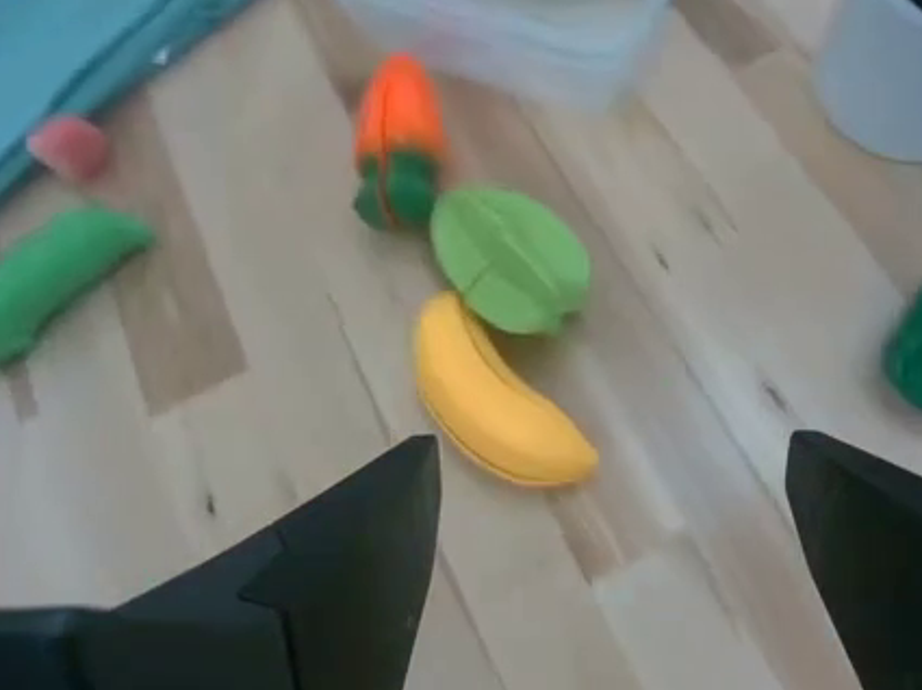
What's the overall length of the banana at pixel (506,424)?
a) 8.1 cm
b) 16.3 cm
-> a)
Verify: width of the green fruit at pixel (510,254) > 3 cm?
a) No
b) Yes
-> b)
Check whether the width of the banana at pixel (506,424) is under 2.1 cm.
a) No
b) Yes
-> a)
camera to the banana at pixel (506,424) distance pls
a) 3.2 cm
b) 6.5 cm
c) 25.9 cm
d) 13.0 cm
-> c)
